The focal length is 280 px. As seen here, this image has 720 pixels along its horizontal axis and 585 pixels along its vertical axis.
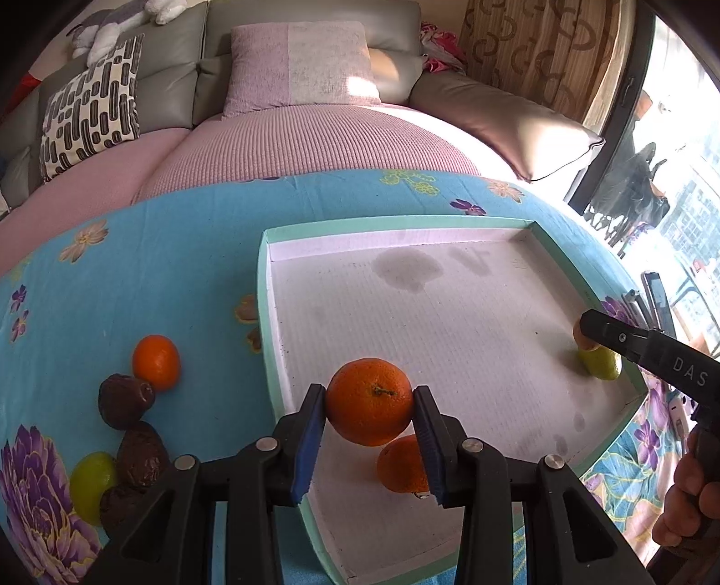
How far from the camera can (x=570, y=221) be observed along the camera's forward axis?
0.373 meters

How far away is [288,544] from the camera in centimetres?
9.6

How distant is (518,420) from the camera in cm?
15.2

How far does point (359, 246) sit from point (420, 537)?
21.6cm

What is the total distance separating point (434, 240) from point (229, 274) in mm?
186

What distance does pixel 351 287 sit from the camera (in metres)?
0.210

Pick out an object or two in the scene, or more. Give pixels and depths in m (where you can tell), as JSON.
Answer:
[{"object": "teal-rimmed tray", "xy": [266, 316], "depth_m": 0.153}, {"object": "mango", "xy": [600, 364], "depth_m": 0.162}, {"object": "green fruit", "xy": [90, 480]}]

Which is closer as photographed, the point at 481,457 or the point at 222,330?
the point at 481,457

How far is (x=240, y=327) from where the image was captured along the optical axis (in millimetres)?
181

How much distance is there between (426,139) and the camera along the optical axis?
0.472 meters

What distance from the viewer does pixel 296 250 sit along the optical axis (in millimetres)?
218

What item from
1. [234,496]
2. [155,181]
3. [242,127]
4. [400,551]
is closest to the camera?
[234,496]

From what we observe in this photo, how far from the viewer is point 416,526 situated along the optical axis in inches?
4.24

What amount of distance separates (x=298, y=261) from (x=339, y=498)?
17.2 cm

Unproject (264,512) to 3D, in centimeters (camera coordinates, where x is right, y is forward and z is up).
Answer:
(-2.2, 4.6, -4.9)

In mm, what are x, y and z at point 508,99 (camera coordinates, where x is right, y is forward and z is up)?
(392, 542, 537)

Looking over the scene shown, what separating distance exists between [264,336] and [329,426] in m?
0.061

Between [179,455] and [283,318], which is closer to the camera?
[179,455]
